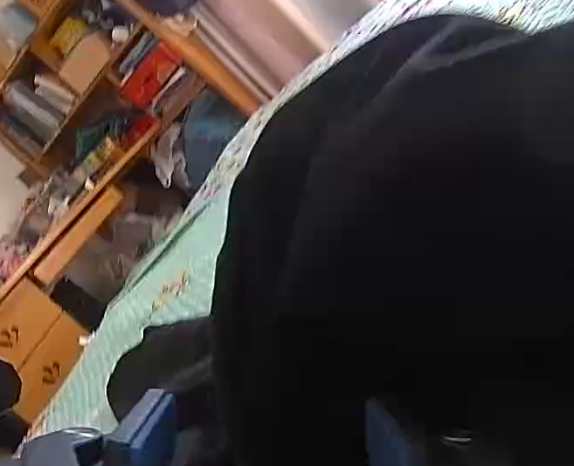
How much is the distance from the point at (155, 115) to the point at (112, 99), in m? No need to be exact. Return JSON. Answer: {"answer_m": 0.2}
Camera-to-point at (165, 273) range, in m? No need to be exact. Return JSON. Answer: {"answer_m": 1.1}
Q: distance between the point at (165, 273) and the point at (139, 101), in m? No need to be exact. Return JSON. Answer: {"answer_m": 1.7}
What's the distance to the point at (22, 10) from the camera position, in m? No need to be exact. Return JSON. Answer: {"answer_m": 2.5}
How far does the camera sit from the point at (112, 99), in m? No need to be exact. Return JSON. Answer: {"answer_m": 2.7}
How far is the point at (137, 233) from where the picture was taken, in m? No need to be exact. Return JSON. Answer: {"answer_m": 2.6}
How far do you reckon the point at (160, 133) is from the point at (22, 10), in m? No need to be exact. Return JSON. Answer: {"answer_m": 0.8}
